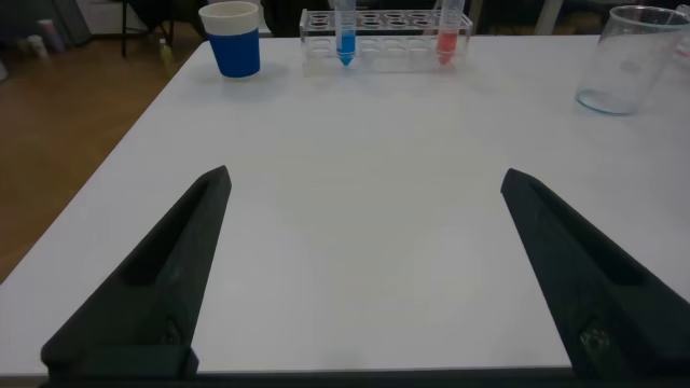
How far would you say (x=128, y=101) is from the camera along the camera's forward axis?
6.470ft

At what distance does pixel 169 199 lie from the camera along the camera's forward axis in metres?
0.32

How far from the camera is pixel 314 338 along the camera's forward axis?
224 millimetres

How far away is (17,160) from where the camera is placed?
5.178ft

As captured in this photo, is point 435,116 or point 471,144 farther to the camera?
point 435,116

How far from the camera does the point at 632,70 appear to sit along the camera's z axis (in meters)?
0.39

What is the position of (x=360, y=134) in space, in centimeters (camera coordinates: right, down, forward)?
(2.5, -6.7, 39.9)

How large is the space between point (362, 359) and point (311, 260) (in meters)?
0.08

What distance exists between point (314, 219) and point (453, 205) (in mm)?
126

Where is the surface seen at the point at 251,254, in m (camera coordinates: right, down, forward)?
(-0.069, 0.049, 0.275)

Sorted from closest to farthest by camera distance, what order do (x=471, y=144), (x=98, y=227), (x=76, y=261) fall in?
(x=76, y=261) → (x=98, y=227) → (x=471, y=144)

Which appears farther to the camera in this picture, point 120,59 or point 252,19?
point 120,59

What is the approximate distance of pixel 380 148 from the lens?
0.38 meters

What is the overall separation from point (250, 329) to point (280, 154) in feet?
0.63

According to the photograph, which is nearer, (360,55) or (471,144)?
(471,144)

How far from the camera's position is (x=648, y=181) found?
1.109 ft

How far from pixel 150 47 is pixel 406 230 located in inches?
116.17

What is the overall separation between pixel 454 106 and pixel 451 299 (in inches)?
11.11

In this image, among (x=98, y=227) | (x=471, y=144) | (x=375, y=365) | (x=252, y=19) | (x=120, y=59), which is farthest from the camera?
(x=120, y=59)

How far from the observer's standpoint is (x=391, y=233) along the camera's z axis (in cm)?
29.0

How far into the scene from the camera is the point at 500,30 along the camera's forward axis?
289.2 cm

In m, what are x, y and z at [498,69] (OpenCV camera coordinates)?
(0.244, -0.189, 0.530)

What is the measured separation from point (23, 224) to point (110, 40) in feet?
6.80
